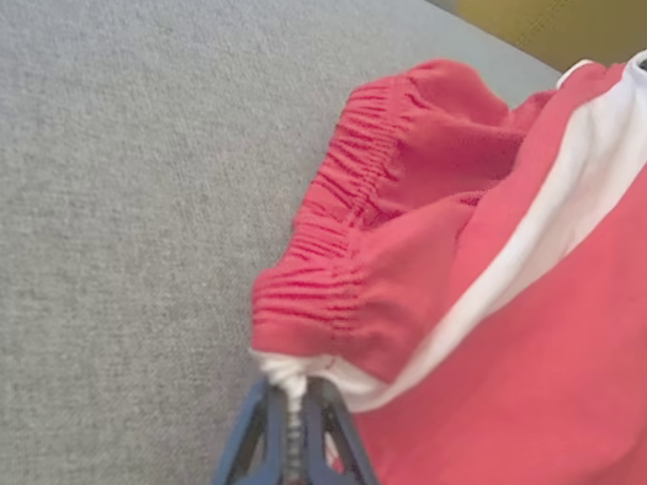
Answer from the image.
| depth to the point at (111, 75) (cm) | 17.5 |
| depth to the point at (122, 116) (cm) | 16.7 |
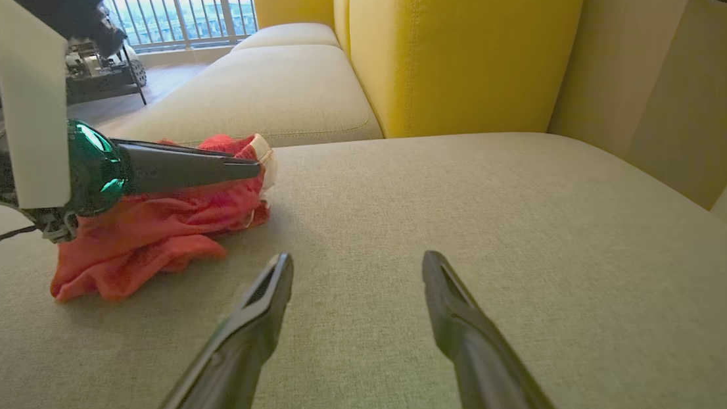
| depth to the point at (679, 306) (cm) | 21.8 |
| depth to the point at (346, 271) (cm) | 24.1 |
